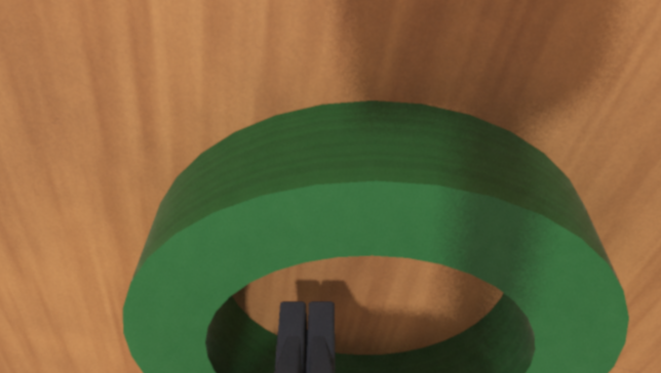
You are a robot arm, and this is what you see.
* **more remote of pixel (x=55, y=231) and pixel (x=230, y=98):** pixel (x=55, y=231)
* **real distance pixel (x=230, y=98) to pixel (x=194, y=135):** 1.3 cm
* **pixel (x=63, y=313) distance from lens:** 15.9 cm
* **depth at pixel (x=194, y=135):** 11.3 cm
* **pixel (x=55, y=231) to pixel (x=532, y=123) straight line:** 11.6 cm
